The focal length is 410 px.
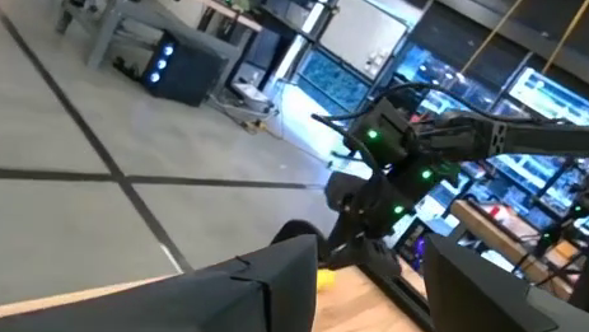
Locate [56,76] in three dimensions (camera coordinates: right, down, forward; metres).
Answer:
(-1.519, -0.569, 2.808)

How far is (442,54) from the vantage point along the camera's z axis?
4.55 meters

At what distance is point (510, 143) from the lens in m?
0.48

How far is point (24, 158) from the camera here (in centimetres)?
196.2

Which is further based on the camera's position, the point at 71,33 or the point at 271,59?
the point at 271,59

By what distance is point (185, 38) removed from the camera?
131.69 inches

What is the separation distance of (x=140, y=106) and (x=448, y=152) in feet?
9.72

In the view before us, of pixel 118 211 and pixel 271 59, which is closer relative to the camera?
pixel 118 211

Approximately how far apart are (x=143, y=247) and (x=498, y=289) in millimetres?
1920

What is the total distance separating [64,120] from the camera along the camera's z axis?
242.1cm

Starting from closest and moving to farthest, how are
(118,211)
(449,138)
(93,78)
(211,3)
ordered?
(449,138), (118,211), (93,78), (211,3)

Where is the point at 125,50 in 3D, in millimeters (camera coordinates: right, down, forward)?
(-1377, -946, 3552)

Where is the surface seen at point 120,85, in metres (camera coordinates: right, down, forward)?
(-1.294, -0.596, 3.236)

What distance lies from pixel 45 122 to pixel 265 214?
4.299 ft

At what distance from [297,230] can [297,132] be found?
3.96 m

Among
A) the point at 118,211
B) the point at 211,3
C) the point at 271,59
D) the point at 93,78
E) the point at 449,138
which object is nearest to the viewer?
the point at 449,138

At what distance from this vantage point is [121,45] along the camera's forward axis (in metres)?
3.53

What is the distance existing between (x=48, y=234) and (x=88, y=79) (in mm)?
1733

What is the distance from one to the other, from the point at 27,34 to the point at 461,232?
320.0cm

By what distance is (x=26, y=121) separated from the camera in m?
2.21

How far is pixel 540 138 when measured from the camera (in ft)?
1.56

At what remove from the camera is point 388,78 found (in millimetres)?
4819

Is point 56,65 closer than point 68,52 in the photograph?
Yes
